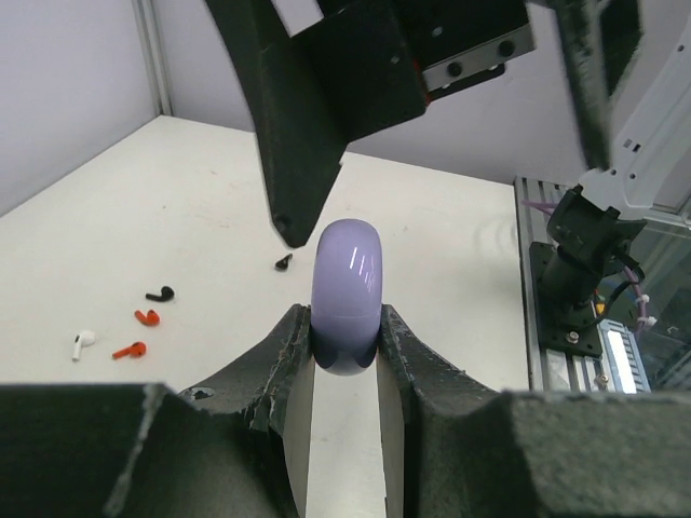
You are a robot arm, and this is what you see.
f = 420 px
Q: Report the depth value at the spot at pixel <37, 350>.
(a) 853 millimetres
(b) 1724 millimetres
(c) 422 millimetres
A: (c)
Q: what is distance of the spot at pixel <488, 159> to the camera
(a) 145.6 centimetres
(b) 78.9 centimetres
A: (b)
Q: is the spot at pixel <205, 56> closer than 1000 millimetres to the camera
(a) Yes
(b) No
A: (a)
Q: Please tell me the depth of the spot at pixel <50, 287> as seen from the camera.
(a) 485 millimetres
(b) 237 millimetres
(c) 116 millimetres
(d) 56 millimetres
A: (a)
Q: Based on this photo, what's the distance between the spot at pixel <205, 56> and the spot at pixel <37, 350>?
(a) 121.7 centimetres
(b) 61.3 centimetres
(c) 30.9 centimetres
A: (b)
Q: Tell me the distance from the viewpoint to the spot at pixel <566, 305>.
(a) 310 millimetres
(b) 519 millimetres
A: (b)
